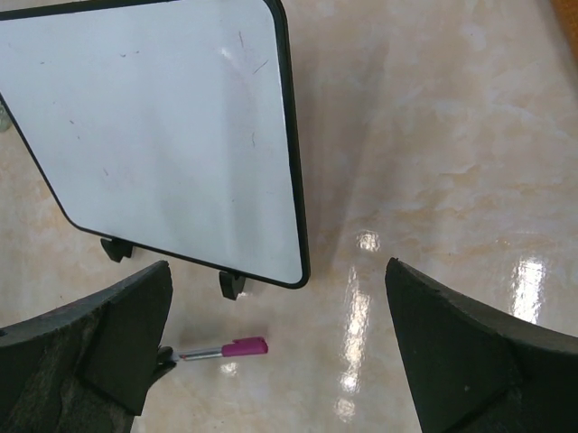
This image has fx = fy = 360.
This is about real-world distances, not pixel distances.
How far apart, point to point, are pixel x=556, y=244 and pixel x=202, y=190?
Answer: 25.4 cm.
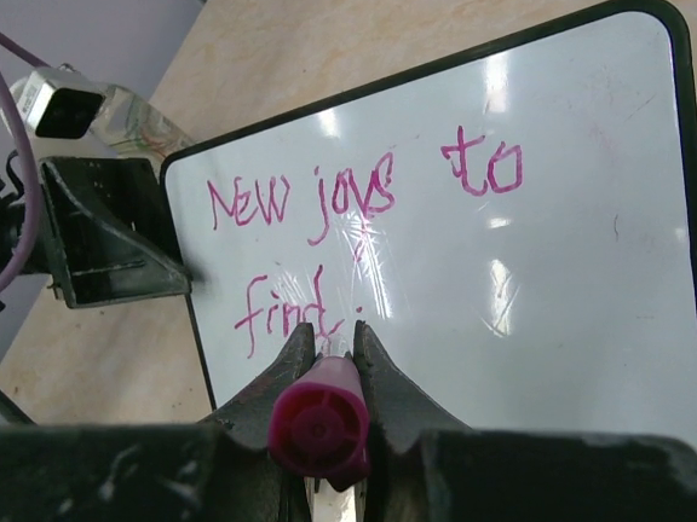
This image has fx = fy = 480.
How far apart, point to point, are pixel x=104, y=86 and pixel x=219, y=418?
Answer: 52.1 cm.
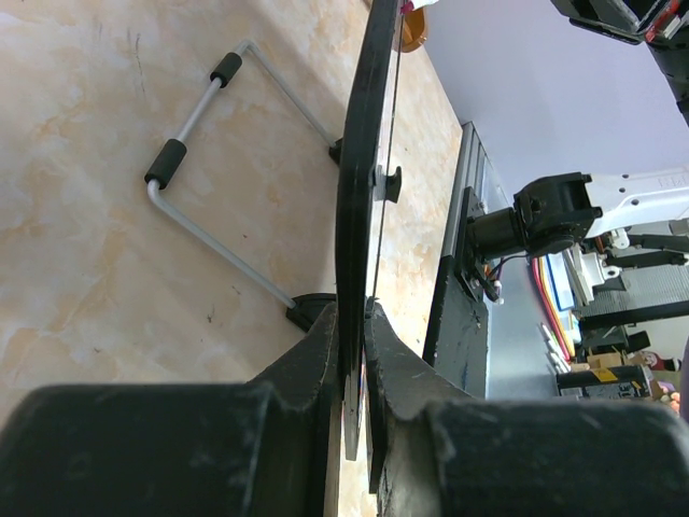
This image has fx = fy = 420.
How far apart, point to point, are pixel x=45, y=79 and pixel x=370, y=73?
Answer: 16.1 cm.
